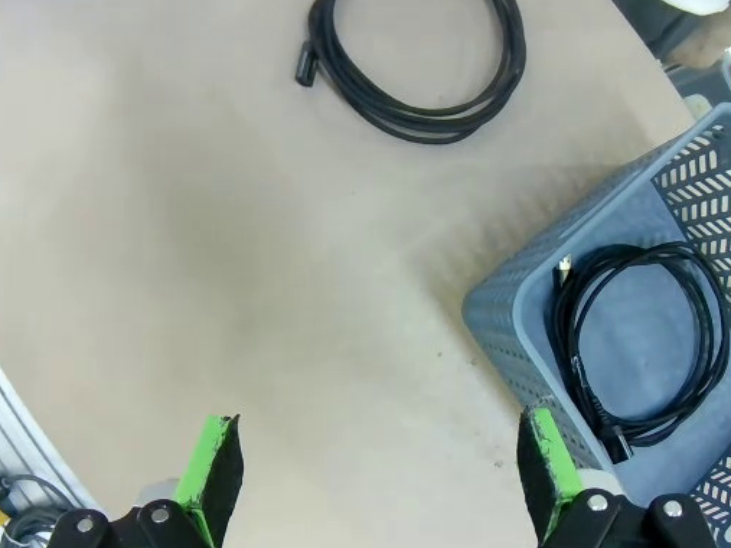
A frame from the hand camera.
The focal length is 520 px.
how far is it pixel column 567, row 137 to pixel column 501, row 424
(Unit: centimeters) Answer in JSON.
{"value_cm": 22.6}
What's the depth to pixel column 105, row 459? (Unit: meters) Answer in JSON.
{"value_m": 0.336}
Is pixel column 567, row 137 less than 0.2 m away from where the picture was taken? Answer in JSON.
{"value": false}
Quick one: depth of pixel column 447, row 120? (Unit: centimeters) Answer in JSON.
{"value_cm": 35.8}
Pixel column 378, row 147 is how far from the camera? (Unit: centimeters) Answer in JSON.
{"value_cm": 36.4}
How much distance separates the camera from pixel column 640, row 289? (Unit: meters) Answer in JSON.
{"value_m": 0.379}
